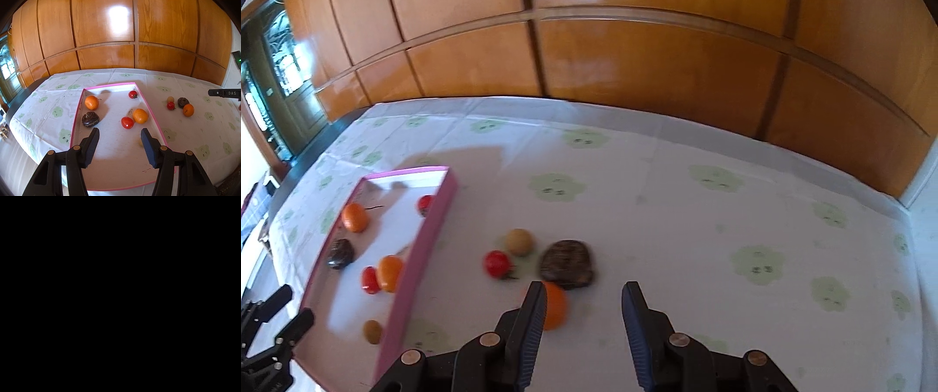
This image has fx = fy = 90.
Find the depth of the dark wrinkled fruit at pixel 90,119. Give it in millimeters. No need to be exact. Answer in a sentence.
Relative to the camera, the dark wrinkled fruit at pixel 90,119 sits at a depth of 210mm.

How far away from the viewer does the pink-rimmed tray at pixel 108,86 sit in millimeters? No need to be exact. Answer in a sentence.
The depth at the pink-rimmed tray at pixel 108,86 is 319mm.

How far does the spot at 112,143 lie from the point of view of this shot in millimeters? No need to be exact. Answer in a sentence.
From the viewpoint of this photo, the spot at 112,143 is 190mm away.

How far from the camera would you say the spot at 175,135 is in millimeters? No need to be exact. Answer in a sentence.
From where the picture was taken, the spot at 175,135 is about 195mm away.

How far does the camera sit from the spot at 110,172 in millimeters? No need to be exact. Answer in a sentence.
The spot at 110,172 has a depth from the camera of 142mm.

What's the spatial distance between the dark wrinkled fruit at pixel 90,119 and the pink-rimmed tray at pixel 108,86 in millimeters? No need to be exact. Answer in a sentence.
Going straight from the dark wrinkled fruit at pixel 90,119 to the pink-rimmed tray at pixel 108,86 covers 151mm.

